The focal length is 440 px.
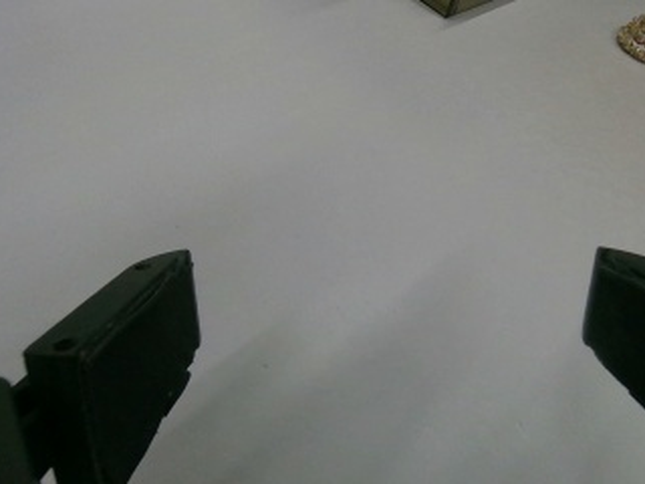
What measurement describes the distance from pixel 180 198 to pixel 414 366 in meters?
0.10

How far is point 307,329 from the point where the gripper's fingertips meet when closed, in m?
0.03

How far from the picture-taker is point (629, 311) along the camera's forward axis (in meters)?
0.07

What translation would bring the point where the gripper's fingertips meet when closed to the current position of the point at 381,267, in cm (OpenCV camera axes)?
(0.4, 0.1, 3.2)

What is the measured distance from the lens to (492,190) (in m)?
0.17

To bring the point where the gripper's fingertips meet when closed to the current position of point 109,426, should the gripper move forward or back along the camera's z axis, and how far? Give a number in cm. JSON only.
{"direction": "back", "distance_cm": 4.9}

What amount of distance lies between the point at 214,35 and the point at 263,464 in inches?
7.74

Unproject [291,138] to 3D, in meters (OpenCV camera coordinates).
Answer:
(-0.012, -0.042, 0.179)

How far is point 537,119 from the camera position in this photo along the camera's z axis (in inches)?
7.80

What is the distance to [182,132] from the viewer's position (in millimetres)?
178

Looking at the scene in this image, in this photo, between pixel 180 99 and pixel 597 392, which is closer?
pixel 597 392

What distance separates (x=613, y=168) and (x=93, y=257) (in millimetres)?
205

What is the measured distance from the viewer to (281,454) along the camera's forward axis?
0.363 ft

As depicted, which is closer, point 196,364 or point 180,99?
point 196,364

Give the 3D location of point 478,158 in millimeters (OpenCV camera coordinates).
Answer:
(65, -35, 180)

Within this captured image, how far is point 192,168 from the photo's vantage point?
0.17m

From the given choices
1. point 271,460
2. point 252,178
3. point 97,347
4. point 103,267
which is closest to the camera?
point 97,347

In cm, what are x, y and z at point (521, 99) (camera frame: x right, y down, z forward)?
(9.6, -6.9, 20.6)

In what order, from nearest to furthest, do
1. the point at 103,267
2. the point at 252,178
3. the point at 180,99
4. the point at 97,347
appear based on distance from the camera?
the point at 97,347 → the point at 103,267 → the point at 252,178 → the point at 180,99

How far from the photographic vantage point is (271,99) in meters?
0.19

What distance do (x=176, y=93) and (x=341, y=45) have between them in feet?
0.28

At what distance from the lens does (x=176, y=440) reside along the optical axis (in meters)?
0.11

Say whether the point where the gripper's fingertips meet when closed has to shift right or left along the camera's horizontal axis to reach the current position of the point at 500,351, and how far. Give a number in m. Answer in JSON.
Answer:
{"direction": "right", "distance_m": 0.039}

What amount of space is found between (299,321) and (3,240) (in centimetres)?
9.8

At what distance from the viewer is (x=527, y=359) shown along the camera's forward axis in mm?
129

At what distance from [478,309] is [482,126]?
0.09 m

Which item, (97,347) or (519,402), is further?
(519,402)
